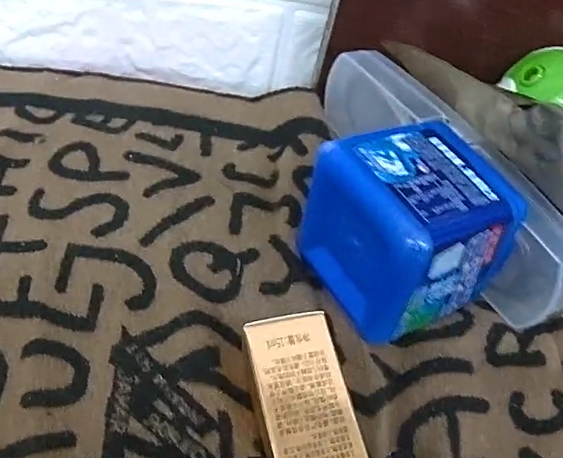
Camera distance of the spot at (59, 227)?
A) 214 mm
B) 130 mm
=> A)
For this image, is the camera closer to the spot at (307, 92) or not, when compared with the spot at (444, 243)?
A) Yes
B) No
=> B)
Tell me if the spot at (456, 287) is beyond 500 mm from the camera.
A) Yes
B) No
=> B)
